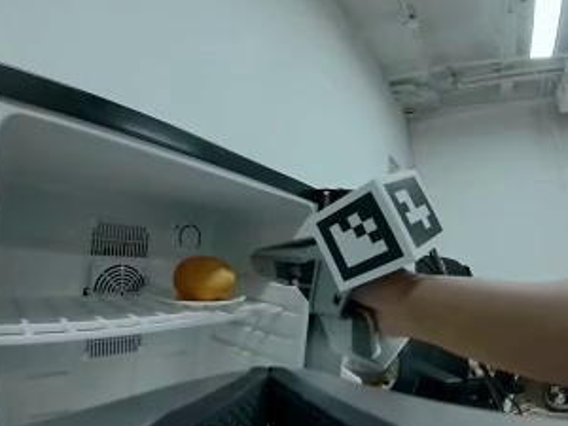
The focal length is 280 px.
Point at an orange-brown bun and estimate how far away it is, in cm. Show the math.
Pixel: (205, 281)
Endpoints: (173, 279), (235, 279)
Span in pixels = 235 − 173 = 62 px
Actual span ≈ 8.1 cm
Depth = focal length × actual span / span in pixels = 280 × 8.1 / 62 = 36.6 cm
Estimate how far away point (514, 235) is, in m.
2.772
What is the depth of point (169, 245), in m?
0.459
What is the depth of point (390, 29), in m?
2.168
